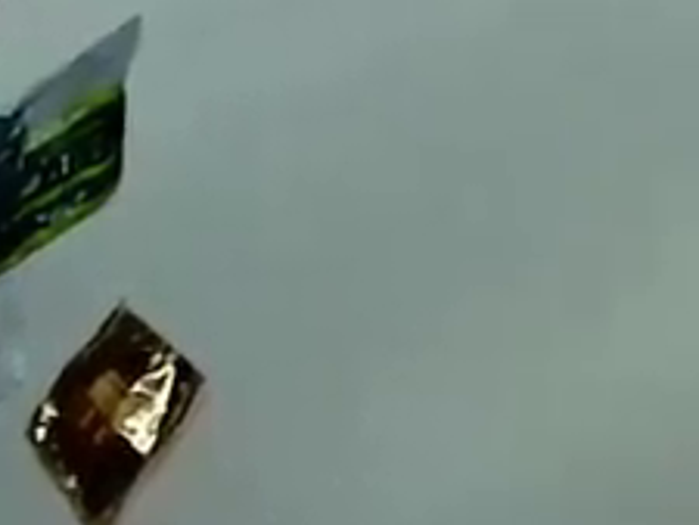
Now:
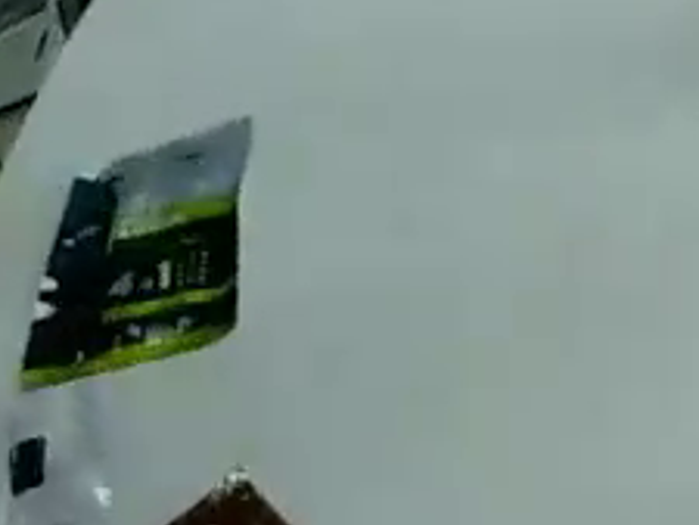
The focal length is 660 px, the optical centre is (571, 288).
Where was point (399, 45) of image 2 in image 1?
out of view
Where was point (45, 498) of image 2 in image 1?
out of view
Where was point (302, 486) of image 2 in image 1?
[176, 300]
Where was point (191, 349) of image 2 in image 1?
[86, 216]
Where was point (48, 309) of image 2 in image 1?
out of view
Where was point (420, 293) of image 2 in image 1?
[285, 106]
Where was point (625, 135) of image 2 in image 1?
out of view
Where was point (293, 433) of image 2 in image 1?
[170, 256]
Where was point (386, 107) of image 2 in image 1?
out of view
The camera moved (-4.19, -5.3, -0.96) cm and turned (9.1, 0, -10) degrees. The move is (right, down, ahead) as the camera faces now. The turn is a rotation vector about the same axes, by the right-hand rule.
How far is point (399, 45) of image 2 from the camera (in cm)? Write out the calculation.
In image 1: out of view, so can't triangulate
Depth by eye ≈ 39.1 cm
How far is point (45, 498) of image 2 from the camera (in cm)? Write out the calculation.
In image 1: out of view, so can't triangulate
Depth by eye ≈ 17.8 cm
